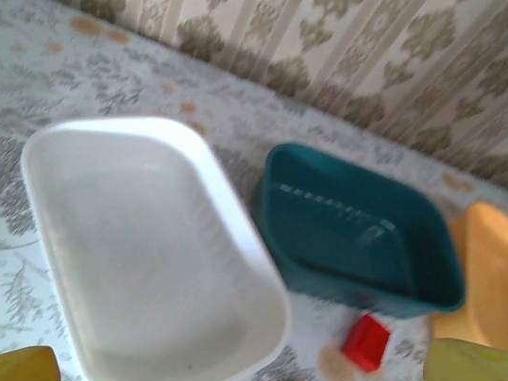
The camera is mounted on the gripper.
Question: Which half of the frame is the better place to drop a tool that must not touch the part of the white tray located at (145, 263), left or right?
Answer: right

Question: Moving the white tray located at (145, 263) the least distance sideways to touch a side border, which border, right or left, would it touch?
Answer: left

